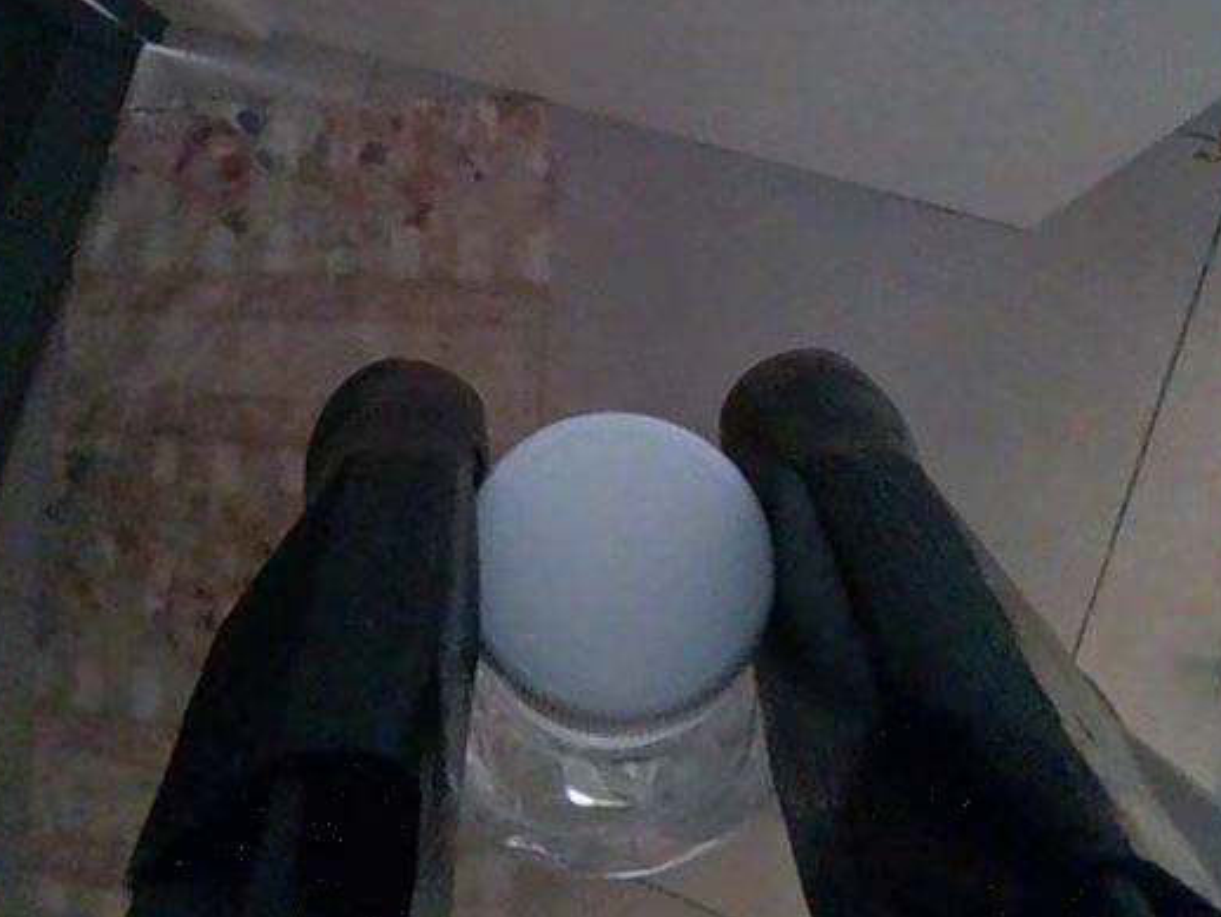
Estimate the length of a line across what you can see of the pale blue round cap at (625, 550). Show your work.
Physical size ≈ 2.6 cm
Opposite edges: (625, 413), (625, 722)
Size in the image = 722 − 413 = 309 px
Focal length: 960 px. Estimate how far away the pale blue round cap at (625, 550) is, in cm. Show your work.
Distance from the camera = focal length × physical size / size in the image = 960 × 2.6 / 309 = 8.1 cm
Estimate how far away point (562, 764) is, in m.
0.09
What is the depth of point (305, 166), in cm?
72.8
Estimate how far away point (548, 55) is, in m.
0.60
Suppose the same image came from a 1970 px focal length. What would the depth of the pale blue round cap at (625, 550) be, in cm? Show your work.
Distance from the camera = focal length × physical size / size in the image = 1970 × 2.6 / 309 = 16.6 cm
